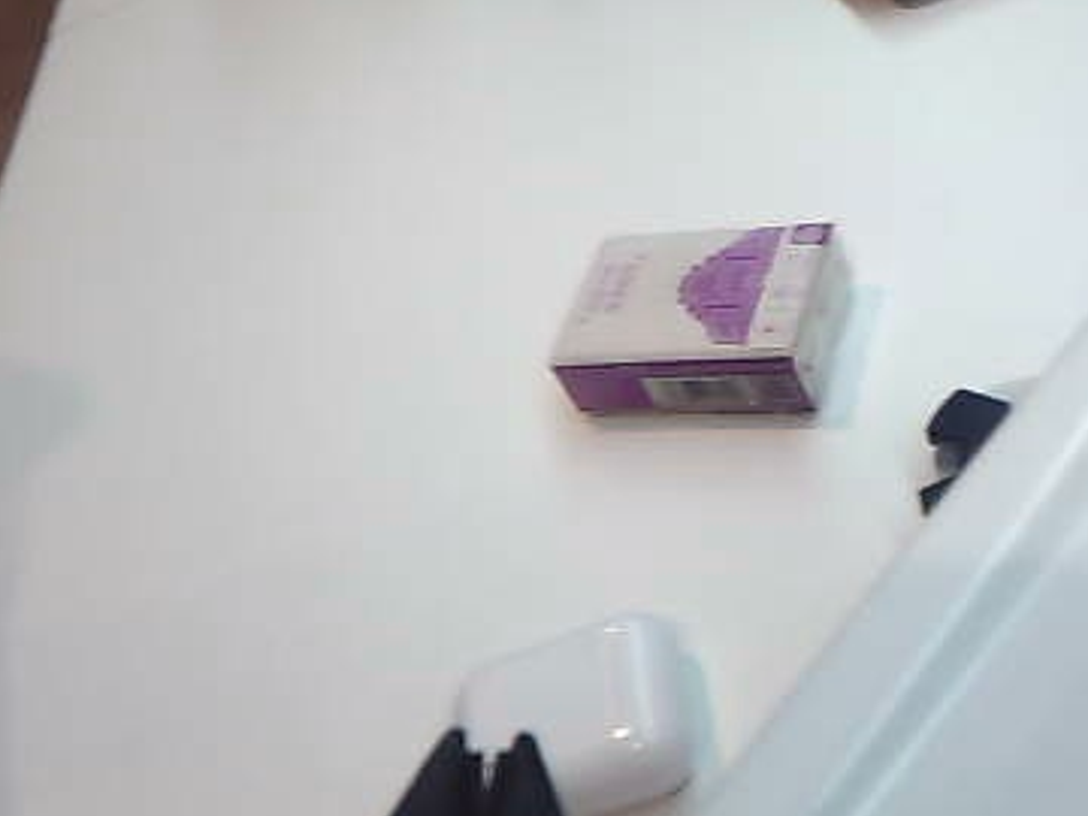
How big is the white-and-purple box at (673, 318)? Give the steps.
Real span: about 7.9 cm
Edges: (566, 318), (841, 318)
Span in pixels = 841 - 566 = 275 px
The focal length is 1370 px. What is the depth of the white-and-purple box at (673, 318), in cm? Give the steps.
Distance from the camera = focal length * real span / span in pixels = 1370 * 7.9 / 275 = 39.4 cm
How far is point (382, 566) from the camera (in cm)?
39.0
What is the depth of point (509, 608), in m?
0.360
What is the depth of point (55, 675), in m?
0.403
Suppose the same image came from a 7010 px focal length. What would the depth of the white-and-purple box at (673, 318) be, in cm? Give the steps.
Distance from the camera = focal length * real span / span in pixels = 7010 * 7.9 / 275 = 201.4 cm
